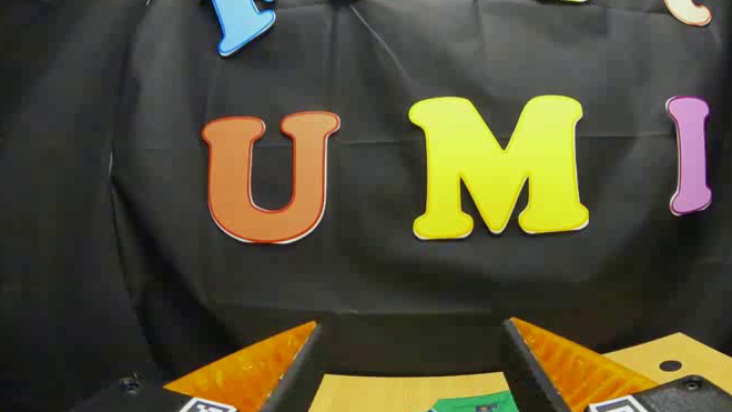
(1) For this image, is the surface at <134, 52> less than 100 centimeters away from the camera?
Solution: Yes.
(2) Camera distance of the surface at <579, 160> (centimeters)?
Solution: 57.8
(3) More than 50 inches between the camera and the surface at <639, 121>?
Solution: No.
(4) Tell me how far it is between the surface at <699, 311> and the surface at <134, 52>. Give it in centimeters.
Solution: 156.4
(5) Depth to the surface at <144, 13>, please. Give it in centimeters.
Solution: 68.0
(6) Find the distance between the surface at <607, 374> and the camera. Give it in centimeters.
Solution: 8.5
